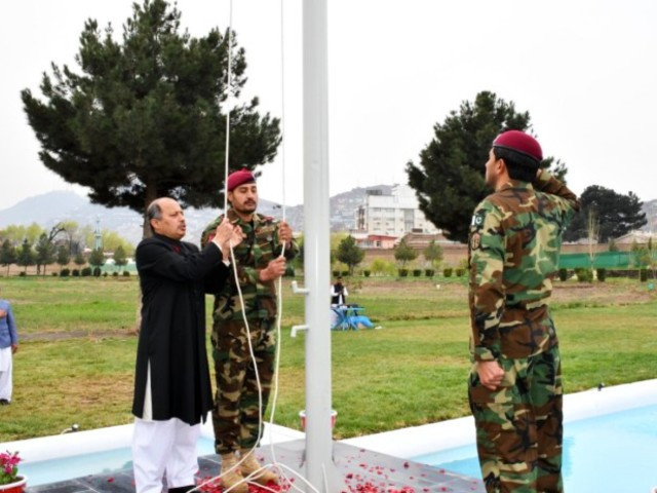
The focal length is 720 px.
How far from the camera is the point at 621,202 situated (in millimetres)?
34188

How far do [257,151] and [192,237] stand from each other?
8.57 metres

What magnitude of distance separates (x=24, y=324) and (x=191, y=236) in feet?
33.0

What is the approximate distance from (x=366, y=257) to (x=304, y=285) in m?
18.3

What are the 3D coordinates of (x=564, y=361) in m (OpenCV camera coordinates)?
(3.00, 1.46, 9.22)

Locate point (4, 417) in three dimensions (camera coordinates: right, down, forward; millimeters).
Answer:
(-2737, 1444, 6117)

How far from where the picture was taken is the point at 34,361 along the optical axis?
9828mm

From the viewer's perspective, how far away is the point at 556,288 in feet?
63.3

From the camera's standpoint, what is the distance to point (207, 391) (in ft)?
9.23

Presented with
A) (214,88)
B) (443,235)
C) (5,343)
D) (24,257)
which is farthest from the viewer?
(443,235)

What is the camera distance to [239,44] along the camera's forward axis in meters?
12.9

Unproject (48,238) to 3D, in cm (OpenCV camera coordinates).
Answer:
(-614, -17, 1590)

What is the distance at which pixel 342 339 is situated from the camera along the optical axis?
11367mm

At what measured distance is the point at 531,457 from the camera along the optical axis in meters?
2.20

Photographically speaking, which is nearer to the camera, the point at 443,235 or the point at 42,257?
the point at 42,257

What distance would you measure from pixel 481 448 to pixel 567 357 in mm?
7878

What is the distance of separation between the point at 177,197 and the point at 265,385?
953 centimetres

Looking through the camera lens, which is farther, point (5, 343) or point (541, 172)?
point (5, 343)

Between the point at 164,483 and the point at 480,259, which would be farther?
the point at 164,483

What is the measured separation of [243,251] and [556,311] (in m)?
14.9

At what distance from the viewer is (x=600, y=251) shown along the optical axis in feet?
72.4

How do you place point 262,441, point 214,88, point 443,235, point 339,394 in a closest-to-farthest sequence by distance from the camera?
point 262,441
point 339,394
point 214,88
point 443,235

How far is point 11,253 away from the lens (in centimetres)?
1449
